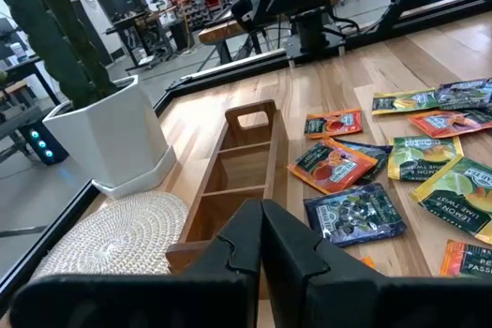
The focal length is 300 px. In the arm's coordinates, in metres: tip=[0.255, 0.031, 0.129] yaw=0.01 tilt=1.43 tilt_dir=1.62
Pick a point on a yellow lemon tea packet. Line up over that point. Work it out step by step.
Yellow lemon tea packet: pixel (420, 154)
Where the gripper would land: below the image
Gap right in the image ≈ 0.146 m
Gap up in the image ≈ 0.188 m
Image right, in the arm's axes = (cos(yaw), sin(yaw)) = (cos(0.01), sin(0.01)) = (1.000, 0.010)
Image up, in the arm's axes = (-sin(yaw), cos(yaw)) = (-0.010, 1.000)
Move = gap right × image right + gap up × image up = 0.146 × (1.000, 0.010) + 0.188 × (-0.010, 1.000) = (0.144, 0.189) m
Target = tip + move = (0.255, 0.031) + (0.144, 0.189) = (0.399, 0.220) m
Distance to move = √(0.144² + 0.189²) = 0.238 m
Lined up before moving (within 0.02 m)? 0.238 ≥ 0.02, so no
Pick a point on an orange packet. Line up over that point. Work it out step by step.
Orange packet: pixel (335, 123)
Where the gripper would land: below the image
Gap right in the image ≈ 0.093 m
Gap up in the image ≈ 0.307 m
Image right, in the arm's axes = (cos(yaw), sin(yaw)) = (cos(0.01), sin(0.01)) = (1.000, 0.010)
Image up, in the arm's axes = (-sin(yaw), cos(yaw)) = (-0.010, 1.000)
Move = gap right × image right + gap up × image up = 0.093 × (1.000, 0.010) + 0.307 × (-0.010, 1.000) = (0.090, 0.308) m
Target = tip + move = (0.255, 0.031) + (0.090, 0.308) = (0.345, 0.339) m
Distance to move = √(0.090² + 0.308²) = 0.321 m
Lined up before moving (within 0.02 m)? 0.321 ≥ 0.02, so no
